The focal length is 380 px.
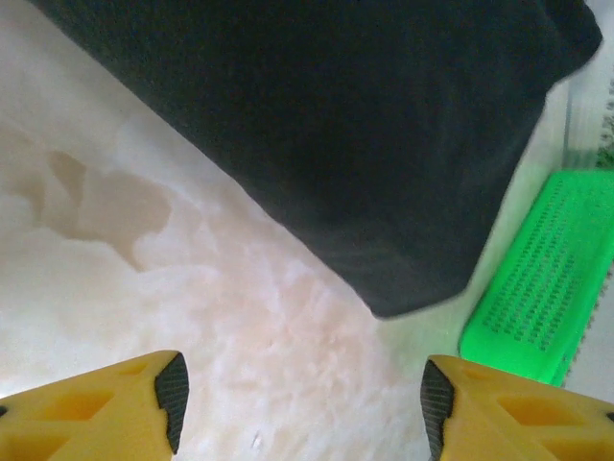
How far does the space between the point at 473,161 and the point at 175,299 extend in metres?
0.155

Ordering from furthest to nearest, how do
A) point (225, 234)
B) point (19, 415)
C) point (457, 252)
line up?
point (457, 252) → point (225, 234) → point (19, 415)

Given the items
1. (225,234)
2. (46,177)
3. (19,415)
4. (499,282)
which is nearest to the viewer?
(19,415)

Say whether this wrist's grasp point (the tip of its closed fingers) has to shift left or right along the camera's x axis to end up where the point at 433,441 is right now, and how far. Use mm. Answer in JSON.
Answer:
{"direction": "right", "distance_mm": 30}

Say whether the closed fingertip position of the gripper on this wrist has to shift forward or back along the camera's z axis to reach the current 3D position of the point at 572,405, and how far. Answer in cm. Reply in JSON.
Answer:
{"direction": "back", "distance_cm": 2.8}

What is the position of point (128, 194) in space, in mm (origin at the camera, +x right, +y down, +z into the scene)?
(-54, -12, 117)

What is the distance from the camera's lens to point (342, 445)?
11.69 inches

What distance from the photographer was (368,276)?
7.18 inches

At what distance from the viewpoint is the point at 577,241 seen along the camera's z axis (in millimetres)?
434

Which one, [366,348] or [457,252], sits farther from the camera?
[366,348]

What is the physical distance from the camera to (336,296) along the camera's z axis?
22.2 centimetres

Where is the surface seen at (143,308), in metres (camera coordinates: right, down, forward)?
(-0.056, 0.027, 0.133)

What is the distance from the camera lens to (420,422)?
44.0 cm

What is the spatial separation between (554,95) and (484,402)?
0.475m

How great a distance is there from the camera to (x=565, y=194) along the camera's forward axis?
1.607 ft

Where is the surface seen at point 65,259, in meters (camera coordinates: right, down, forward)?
(-0.069, 0.008, 0.110)

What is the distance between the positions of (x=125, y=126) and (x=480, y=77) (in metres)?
0.173

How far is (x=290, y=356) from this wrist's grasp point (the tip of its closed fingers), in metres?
0.118

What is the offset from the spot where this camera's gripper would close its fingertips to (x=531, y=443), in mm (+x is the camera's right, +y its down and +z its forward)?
(34, -3, -38)

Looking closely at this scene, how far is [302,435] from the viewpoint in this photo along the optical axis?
0.245m

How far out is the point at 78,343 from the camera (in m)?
0.120

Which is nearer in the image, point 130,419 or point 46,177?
point 130,419

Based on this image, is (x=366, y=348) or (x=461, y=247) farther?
(x=366, y=348)

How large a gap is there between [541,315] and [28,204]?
1.499 ft

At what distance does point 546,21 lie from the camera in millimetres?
219

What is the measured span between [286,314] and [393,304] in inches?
2.41

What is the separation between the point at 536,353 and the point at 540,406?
1.229 ft
